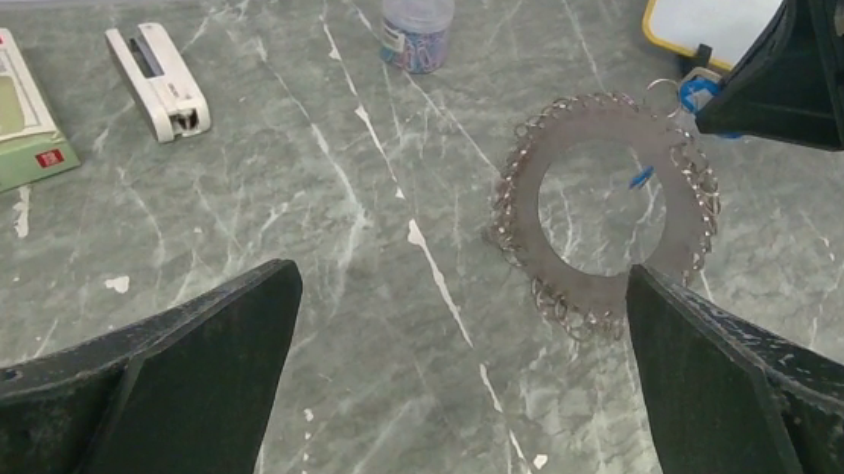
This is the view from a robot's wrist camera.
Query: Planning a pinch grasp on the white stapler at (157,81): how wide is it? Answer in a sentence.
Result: The true width of the white stapler at (157,81) is 39 millimetres.
